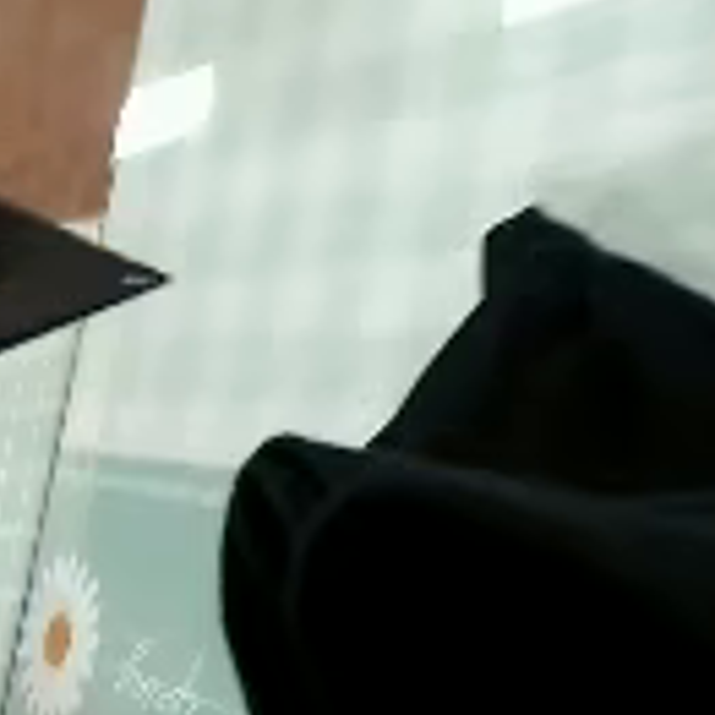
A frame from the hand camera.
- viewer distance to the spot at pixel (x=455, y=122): 0.649 m
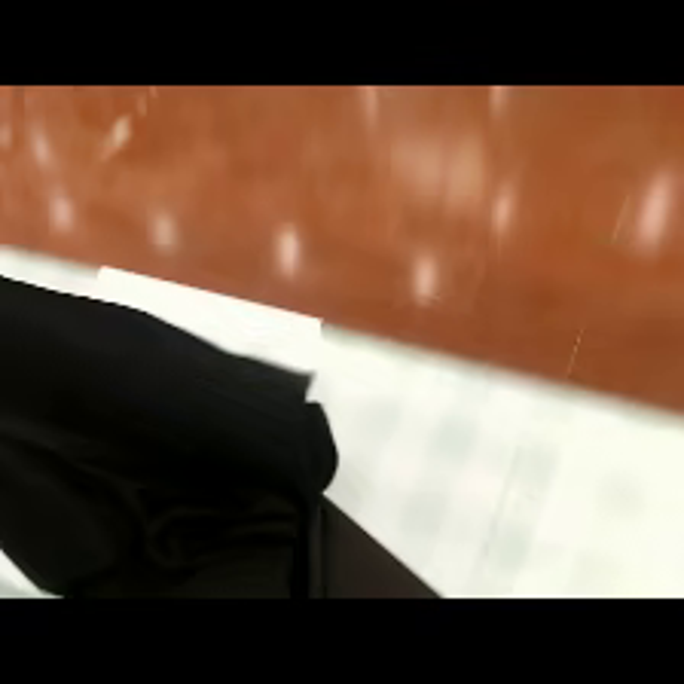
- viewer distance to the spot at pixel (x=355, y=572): 0.150 m
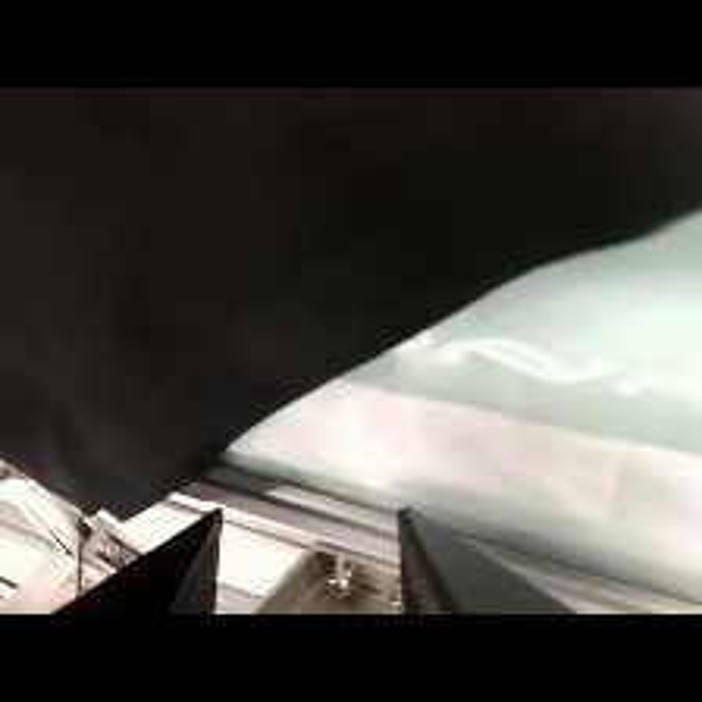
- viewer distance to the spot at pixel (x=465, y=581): 0.147 m
